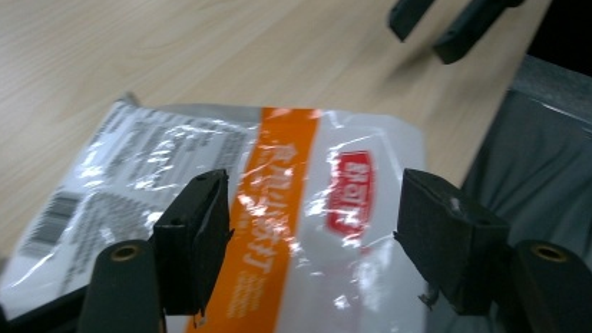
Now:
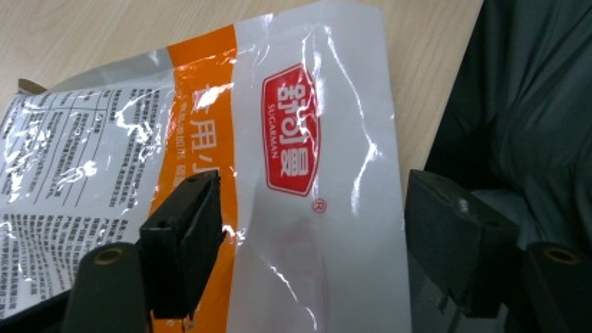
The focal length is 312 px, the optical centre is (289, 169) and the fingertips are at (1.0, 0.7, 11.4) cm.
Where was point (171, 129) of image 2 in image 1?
[249, 167]
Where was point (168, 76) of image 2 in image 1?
[254, 127]
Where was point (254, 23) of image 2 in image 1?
[334, 114]
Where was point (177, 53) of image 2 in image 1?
[266, 114]
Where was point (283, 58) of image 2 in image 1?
[353, 143]
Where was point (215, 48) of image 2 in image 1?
[299, 120]
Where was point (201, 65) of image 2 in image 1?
[285, 128]
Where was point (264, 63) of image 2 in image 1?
[338, 142]
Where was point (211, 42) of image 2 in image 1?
[297, 115]
